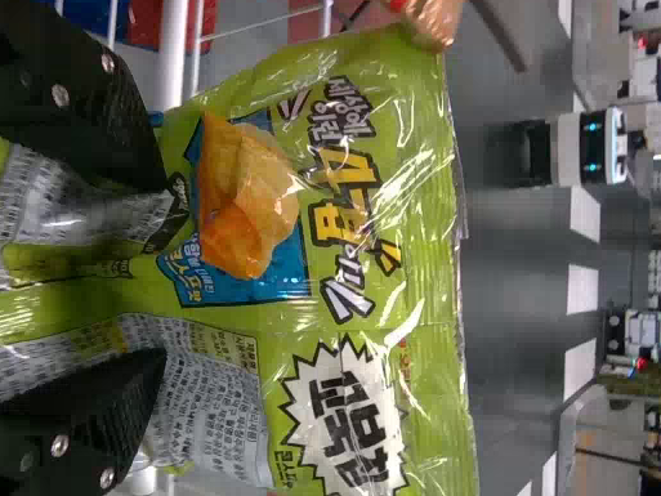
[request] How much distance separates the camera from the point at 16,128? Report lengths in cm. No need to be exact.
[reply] I'd estimate 13 cm.
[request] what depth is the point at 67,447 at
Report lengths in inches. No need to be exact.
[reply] Its depth is about 5 in.
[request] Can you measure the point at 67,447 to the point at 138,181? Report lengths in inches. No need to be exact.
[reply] Around 3 in, point to point.
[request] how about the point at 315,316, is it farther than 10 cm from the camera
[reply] yes
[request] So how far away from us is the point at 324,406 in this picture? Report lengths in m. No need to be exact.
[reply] Roughly 0.15 m.
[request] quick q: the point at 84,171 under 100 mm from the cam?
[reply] no
